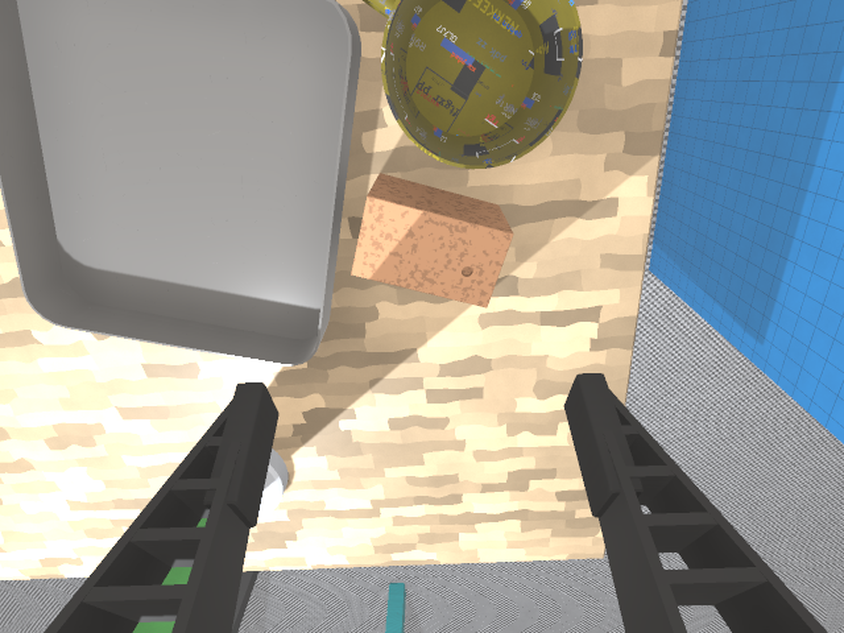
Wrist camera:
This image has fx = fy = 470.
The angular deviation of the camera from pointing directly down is 27°.
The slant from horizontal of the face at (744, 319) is 90°.
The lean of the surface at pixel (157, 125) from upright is 90°.
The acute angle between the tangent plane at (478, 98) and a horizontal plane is 0°.
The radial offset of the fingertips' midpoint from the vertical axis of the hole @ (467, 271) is 3 centimeters.
